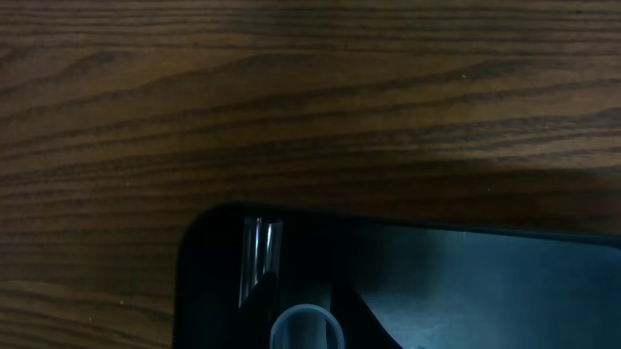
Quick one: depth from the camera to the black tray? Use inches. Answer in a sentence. The black tray lies at roughly 5.5 inches from the camera.
